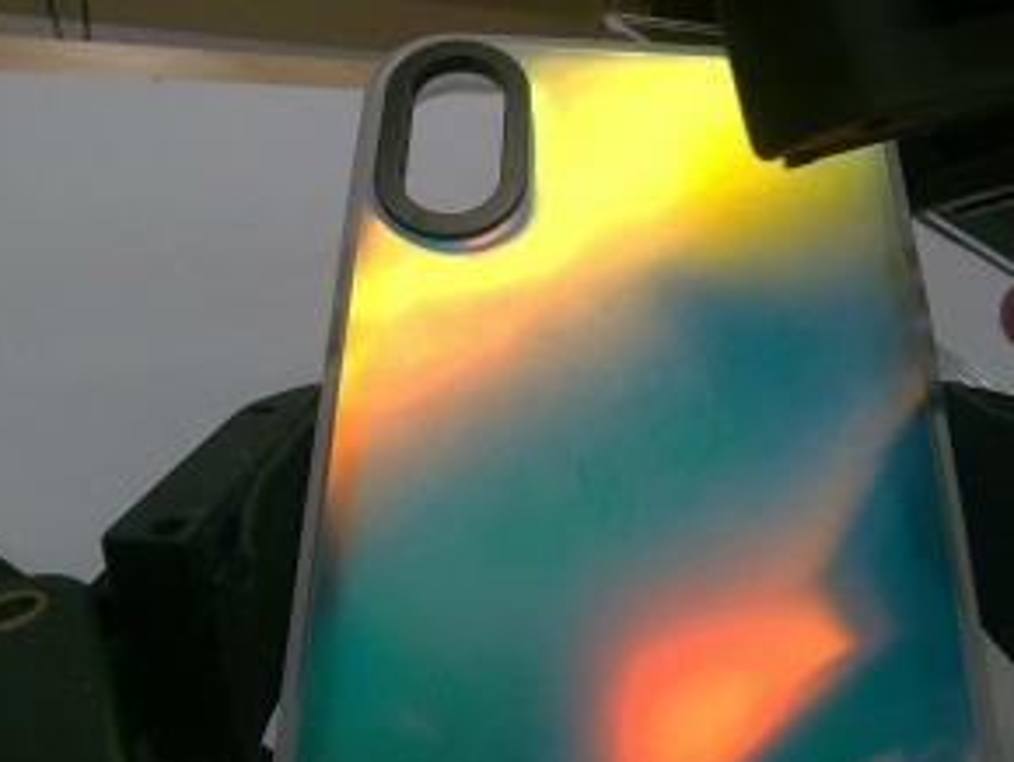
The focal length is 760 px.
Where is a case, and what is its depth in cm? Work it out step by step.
Pixel: (638, 609)
Edges: (318, 436), (937, 440)
Apparent size = sqrt((937 - 318)^2 + (440 - 436)^2) = 619 px
Real size ≈ 6.8 cm
Distance = focal length * real size / apparent size = 760 * 6.8 / 619 = 8.3 cm
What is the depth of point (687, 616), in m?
0.077
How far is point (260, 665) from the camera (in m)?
0.075
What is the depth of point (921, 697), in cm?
7.7
